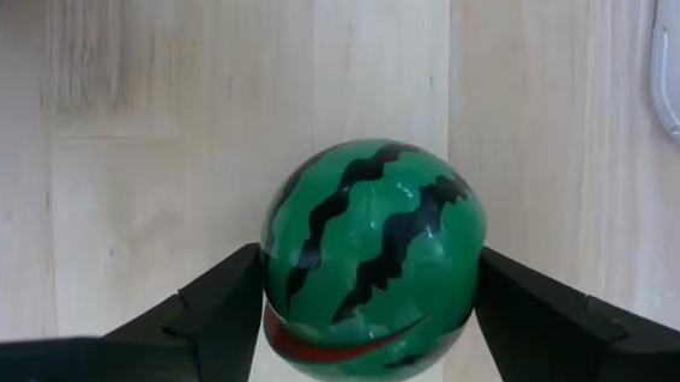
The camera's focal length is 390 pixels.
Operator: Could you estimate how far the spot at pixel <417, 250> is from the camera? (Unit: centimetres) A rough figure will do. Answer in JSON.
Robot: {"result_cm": 9}
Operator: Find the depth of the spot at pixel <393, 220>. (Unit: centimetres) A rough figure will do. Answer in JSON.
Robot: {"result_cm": 9}
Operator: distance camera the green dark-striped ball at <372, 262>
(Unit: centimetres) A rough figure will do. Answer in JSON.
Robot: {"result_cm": 8}
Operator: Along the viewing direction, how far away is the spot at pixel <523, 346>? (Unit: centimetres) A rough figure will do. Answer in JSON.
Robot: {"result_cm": 8}
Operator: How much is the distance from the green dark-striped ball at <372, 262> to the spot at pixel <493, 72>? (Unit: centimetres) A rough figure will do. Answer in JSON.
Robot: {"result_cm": 9}
